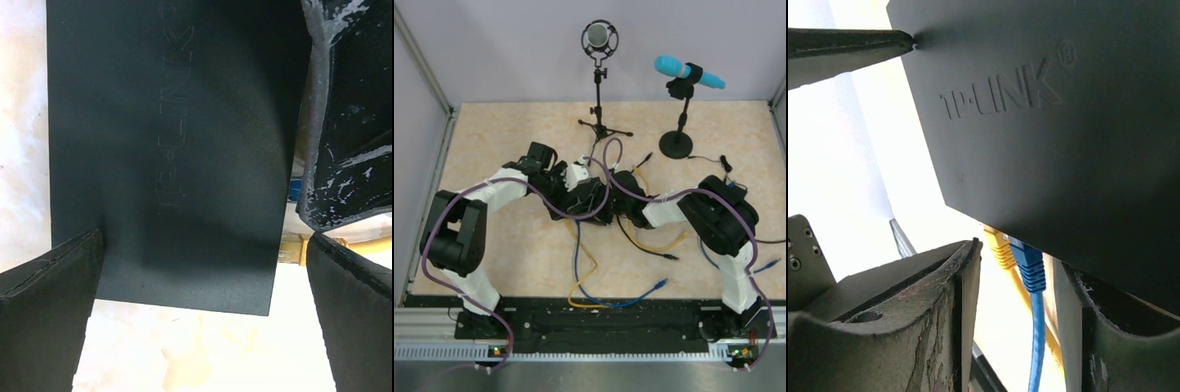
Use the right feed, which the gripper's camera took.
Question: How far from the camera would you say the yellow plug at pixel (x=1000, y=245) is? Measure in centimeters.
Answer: 17.0 centimeters

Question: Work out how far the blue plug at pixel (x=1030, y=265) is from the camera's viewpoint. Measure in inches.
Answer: 5.7 inches

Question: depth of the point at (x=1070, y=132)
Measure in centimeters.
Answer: 7.6 centimeters

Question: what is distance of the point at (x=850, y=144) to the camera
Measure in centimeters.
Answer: 60.7 centimeters

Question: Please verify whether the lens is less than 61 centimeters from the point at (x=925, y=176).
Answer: Yep

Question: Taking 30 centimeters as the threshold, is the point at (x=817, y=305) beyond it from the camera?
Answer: Nope

